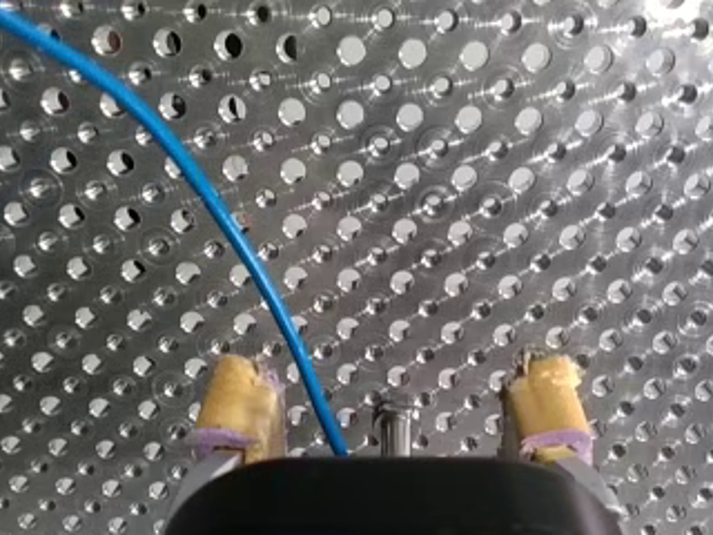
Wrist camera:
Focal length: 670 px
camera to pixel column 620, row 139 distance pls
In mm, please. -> 226 millimetres.
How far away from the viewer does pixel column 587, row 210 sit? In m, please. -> 0.236 metres.
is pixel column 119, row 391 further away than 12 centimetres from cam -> Yes.
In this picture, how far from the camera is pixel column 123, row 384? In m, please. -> 0.273 metres.
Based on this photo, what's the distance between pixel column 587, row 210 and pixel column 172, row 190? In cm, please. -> 14.7 centimetres.
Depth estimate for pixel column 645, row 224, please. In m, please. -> 0.236 metres.
